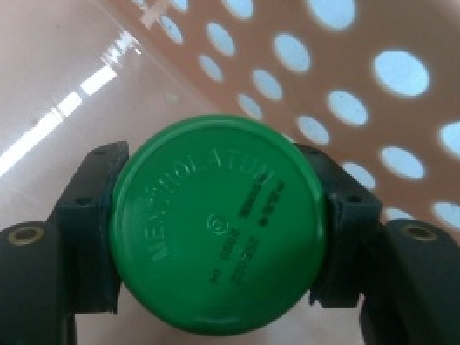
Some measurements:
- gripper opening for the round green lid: 4.3 centimetres
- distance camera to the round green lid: 7.5 centimetres
